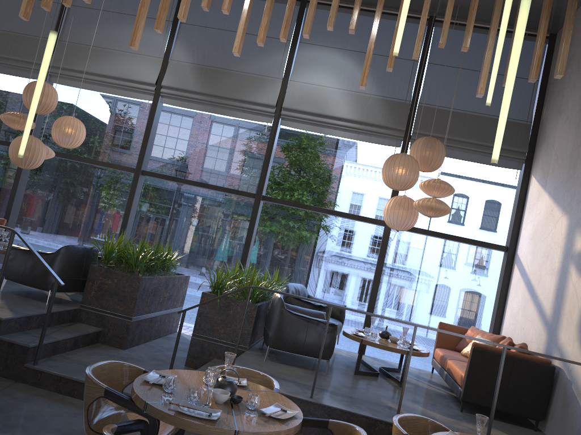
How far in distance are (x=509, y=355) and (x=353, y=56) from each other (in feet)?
16.6

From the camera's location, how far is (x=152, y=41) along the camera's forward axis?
8479 mm

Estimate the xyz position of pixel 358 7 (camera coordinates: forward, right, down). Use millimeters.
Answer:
(5177, 698, -2169)

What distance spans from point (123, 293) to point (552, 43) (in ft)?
23.4

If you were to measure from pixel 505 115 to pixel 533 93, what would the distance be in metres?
5.50

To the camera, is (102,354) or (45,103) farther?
(45,103)

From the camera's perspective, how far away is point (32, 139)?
22.9 feet

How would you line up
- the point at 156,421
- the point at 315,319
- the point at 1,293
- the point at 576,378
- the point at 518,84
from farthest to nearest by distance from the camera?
the point at 518,84
the point at 1,293
the point at 315,319
the point at 576,378
the point at 156,421

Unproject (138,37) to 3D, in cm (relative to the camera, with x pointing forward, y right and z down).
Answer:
(551, -166, -197)

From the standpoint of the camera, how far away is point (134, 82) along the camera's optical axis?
8.43m

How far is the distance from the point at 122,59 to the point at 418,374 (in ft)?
22.4

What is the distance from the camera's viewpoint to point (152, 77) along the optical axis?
835cm

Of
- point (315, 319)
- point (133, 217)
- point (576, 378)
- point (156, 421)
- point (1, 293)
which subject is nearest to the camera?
point (156, 421)

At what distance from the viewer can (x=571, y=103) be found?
638cm

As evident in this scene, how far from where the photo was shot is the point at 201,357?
5.96 metres

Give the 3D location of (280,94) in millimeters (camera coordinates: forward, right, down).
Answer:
(8081, -169, -1973)

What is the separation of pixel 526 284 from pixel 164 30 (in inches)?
270

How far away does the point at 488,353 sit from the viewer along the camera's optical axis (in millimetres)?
5168

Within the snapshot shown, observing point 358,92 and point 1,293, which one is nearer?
point 1,293

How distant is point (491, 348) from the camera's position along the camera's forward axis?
5194mm

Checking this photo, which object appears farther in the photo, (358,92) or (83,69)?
(83,69)

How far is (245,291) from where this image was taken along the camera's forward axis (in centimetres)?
613

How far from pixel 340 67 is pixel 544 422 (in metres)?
5.62
